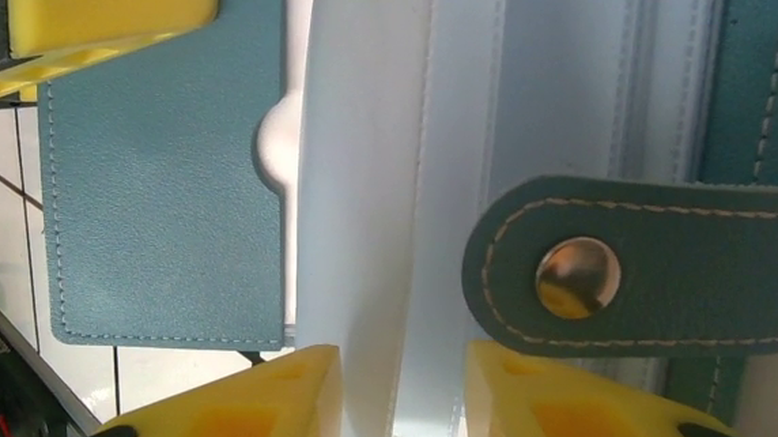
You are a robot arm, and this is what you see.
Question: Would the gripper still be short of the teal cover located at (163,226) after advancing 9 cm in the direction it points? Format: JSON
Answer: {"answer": false}

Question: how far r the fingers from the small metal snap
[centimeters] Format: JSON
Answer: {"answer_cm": 4.2}

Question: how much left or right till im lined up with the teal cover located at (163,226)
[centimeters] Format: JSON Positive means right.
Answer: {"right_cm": -5.7}

